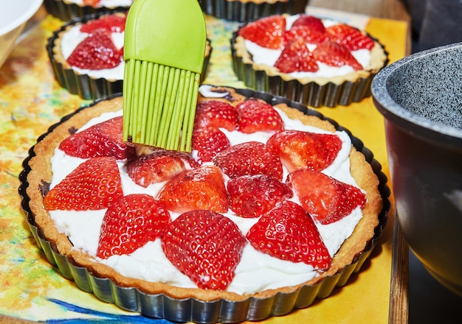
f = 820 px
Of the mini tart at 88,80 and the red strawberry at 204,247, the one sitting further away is the mini tart.
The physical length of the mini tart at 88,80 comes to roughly 10.5 cm.
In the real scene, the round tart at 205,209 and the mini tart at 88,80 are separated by 17.9 cm, point to point.
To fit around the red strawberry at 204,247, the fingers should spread 3.7 cm.
